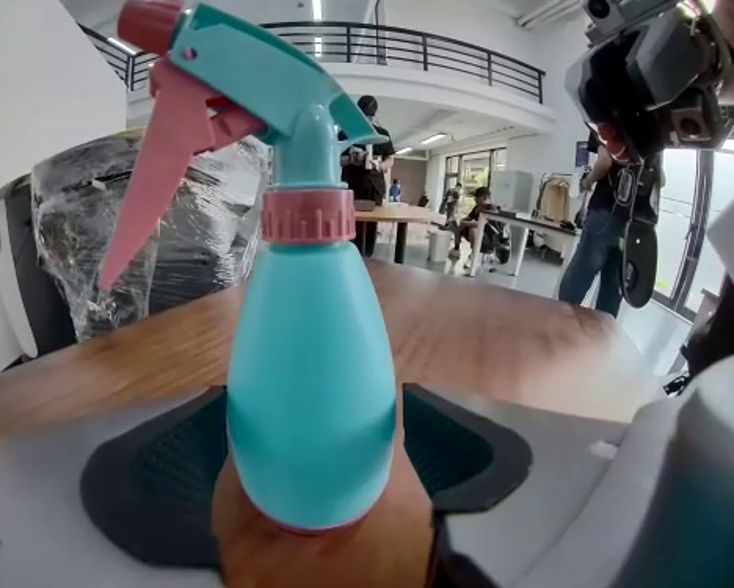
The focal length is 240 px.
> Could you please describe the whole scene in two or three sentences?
A teal bottle with a pink trigger and collar stands between two dark gripper fingers, above a brown wood-look table. Behind it is a bright, white room with a railed upper level, several people, more tables and something wrapped in clear plastic. Part of a dark mechanical device shows at the upper right.
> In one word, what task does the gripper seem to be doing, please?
Grasping
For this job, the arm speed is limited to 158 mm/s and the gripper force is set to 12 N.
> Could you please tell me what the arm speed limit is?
158 mm/s
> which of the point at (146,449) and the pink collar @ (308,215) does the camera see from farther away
pink collar @ (308,215)
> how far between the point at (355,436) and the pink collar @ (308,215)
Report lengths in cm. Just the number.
6.6
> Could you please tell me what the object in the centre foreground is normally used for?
Spraying liquid
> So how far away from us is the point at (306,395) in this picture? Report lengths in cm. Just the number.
6.1
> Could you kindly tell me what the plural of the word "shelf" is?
The plural of "shelf" is "shelves".
